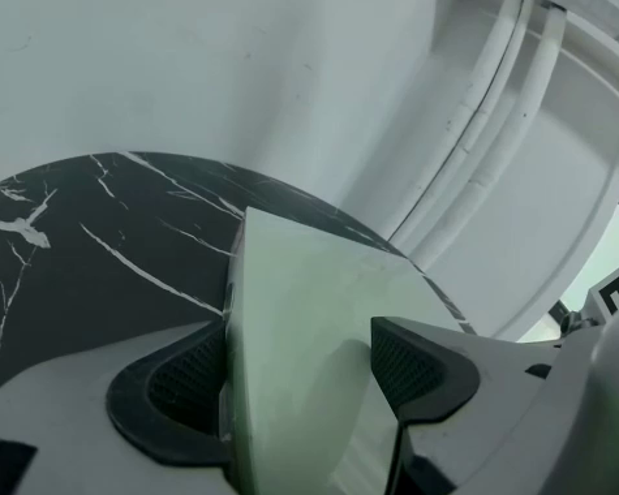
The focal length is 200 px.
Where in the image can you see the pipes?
(486,116)

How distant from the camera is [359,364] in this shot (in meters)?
0.10

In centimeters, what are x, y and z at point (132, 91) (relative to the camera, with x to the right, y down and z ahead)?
(-26.4, -22.9, 17.2)

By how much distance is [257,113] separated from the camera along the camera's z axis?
0.36 m

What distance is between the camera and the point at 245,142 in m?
0.39

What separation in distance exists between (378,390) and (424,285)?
0.11 m

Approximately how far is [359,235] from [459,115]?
22.63 inches

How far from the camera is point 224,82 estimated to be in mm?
265

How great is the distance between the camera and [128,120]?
0.20 meters

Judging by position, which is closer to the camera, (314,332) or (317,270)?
(314,332)

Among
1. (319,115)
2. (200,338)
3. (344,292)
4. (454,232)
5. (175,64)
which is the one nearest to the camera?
(200,338)

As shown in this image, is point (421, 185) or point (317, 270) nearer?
point (317, 270)

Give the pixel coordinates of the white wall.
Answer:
[200, 25]

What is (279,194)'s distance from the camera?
0.39m

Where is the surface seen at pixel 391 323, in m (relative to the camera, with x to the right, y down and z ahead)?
(0.036, 0.033, 0.082)

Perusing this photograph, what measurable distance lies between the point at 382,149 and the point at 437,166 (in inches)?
13.30

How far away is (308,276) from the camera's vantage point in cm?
11.4

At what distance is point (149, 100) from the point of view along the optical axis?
0.660ft

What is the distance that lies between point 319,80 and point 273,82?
0.14 meters
